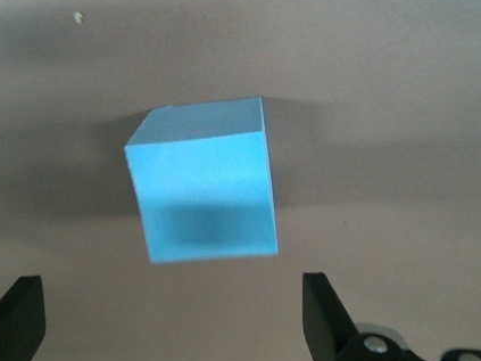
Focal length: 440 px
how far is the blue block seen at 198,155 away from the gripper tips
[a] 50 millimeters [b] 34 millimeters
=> a
